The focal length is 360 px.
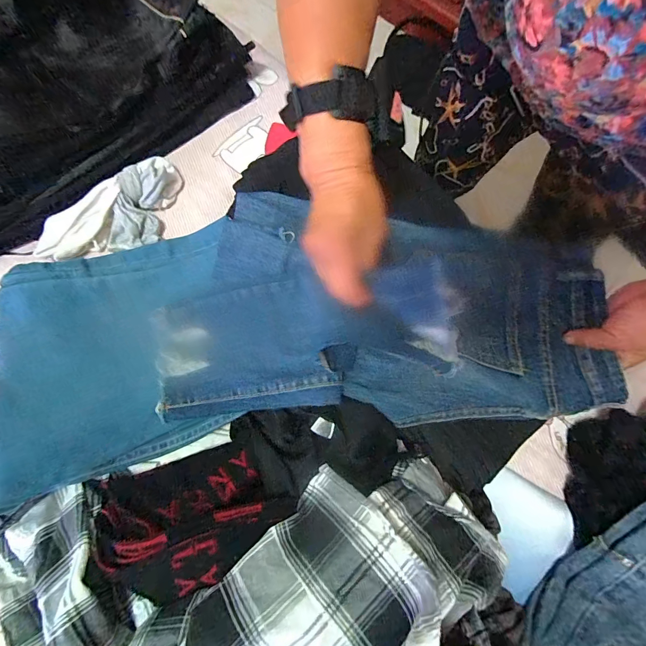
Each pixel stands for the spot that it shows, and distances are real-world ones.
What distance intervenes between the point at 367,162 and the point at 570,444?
422 mm

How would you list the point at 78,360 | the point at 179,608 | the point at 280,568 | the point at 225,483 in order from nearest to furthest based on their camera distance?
the point at 280,568 → the point at 179,608 → the point at 225,483 → the point at 78,360

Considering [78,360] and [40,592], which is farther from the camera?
[78,360]

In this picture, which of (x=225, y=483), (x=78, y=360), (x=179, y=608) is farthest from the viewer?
(x=78, y=360)

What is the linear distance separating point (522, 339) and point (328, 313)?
0.780 feet

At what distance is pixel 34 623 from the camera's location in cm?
35.7

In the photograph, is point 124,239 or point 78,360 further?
point 124,239

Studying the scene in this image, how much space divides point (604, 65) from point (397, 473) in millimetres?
338

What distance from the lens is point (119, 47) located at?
52.2 cm

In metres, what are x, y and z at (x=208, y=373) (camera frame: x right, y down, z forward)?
(-0.133, 0.058, 0.414)

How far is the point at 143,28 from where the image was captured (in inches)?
20.63

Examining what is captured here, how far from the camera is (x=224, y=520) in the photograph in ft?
1.095

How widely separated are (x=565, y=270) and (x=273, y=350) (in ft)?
1.225

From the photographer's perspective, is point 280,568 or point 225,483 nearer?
point 280,568

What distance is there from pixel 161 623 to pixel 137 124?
0.564 metres

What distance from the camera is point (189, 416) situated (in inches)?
15.89

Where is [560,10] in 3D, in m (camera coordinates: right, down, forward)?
(0.132, -0.175, 0.199)

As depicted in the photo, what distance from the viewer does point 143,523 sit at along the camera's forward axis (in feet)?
1.069

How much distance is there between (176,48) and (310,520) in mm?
592

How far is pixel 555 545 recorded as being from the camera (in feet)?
1.290

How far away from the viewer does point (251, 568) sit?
27.4cm

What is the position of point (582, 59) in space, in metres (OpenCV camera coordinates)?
(0.154, -0.157, 0.212)

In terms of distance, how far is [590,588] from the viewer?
0.369 meters
